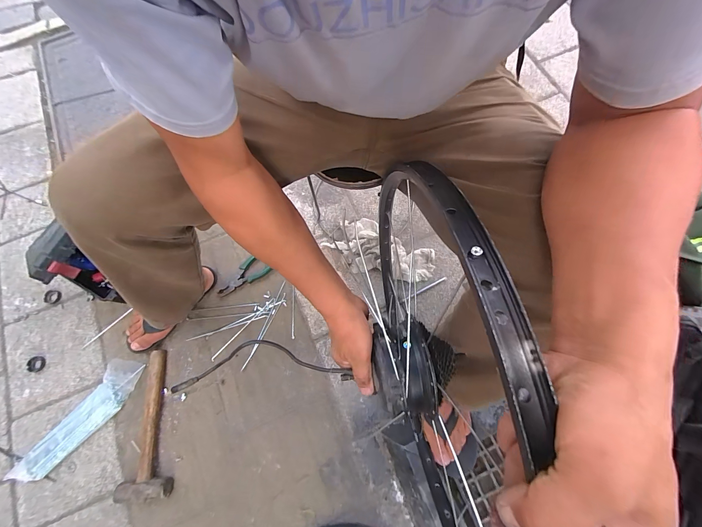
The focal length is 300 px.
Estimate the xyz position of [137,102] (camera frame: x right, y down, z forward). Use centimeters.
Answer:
(-18.1, -13.6, 25.0)

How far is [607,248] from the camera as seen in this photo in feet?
0.70

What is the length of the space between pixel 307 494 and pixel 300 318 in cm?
38.4

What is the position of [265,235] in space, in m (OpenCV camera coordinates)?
(-0.104, -0.033, 0.358)

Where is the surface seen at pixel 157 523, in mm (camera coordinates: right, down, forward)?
(-410, 548, 624)

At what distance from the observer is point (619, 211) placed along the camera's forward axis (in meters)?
0.22

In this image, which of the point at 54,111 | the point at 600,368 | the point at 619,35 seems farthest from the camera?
the point at 54,111

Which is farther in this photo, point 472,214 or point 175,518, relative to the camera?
point 175,518

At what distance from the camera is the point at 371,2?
20.1cm

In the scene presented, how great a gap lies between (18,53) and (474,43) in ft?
5.42

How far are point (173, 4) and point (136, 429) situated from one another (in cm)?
84.4

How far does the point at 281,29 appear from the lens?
214mm

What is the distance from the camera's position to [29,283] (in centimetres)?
78.1

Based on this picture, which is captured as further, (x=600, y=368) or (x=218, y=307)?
(x=218, y=307)

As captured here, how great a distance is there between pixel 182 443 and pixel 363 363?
54.9cm

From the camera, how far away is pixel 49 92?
3.390 feet

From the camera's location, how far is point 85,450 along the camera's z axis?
2.193 ft

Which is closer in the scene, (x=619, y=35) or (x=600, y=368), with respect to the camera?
(x=600, y=368)

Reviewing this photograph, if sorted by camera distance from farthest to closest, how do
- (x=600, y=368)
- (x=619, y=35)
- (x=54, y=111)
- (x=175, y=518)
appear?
(x=54, y=111)
(x=175, y=518)
(x=619, y=35)
(x=600, y=368)

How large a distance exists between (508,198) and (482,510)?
0.72m

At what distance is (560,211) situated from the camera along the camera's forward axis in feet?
0.83

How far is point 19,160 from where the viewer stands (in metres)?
0.91

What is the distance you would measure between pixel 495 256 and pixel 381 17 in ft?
0.63
